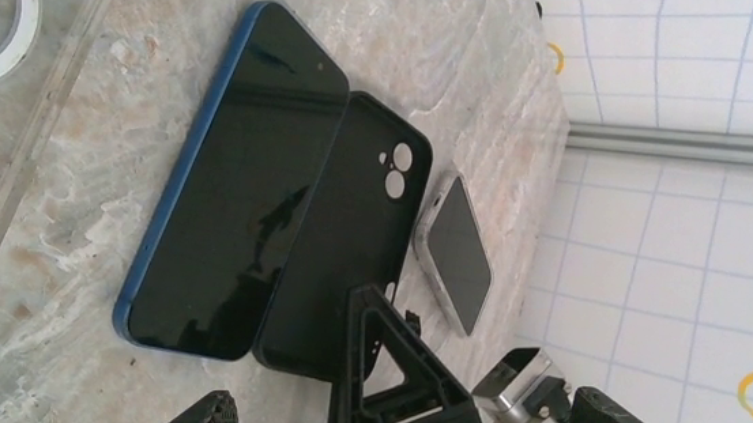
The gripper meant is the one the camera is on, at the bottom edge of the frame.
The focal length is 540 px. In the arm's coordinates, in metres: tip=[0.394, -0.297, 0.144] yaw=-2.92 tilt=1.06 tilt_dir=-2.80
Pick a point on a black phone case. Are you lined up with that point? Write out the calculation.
Black phone case: at (350, 248)
Spot straight below the gripper: (8, 268)
Gap right in the picture ≈ 0.162 m
Gap up in the picture ≈ -0.052 m, ignoring height (the point only appears above the landing spot because of the viewpoint)
Picture right, in the arm's axes = (cos(yaw), sin(yaw)) = (cos(-2.92), sin(-2.92)) = (-0.976, -0.220)
Picture up, in the arm's axes = (-sin(yaw), cos(yaw)) = (0.220, -0.976)
Move = gap right × picture right + gap up × picture up = 0.162 × (-0.976, -0.220) + (-0.052) × (0.220, -0.976) = (-0.170, 0.015) m
Goal = tip + move = (0.394, -0.297) + (-0.170, 0.015) = (0.224, -0.282) m
Length of the move = √((-0.170)² + 0.015²) = 0.171 m
Lined up (within 0.02 m)? 0.171 ≥ 0.02, so no
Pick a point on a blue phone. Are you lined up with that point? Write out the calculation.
Blue phone: at (236, 185)
Spot straight below the gripper: (8, 268)
Gap right in the picture ≈ 0.084 m
Gap up in the picture ≈ 0.005 m
Picture right, in the arm's axes = (cos(yaw), sin(yaw)) = (cos(-2.92), sin(-2.92)) = (-0.976, -0.220)
Picture up, in the arm's axes = (-sin(yaw), cos(yaw)) = (0.220, -0.976)
Move = gap right × picture right + gap up × picture up = 0.084 × (-0.976, -0.220) + 0.005 × (0.220, -0.976) = (-0.081, -0.023) m
Goal = tip + move = (0.394, -0.297) + (-0.081, -0.023) = (0.313, -0.320) m
Length of the move = √((-0.081)² + (-0.023)²) = 0.084 m
Lined up (within 0.02 m)? 0.084 ≥ 0.02, so no
